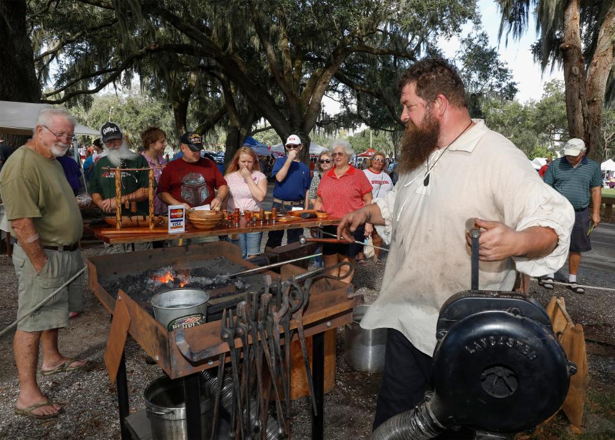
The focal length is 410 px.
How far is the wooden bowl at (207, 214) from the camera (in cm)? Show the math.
Opposite edges: (186, 214), (224, 214)
Real span ~ 36.7 cm
Apparent span = 224 - 186 = 38 px
Distance = focal length * real span / apparent span = 410 * 36.7 / 38 = 396.0 cm
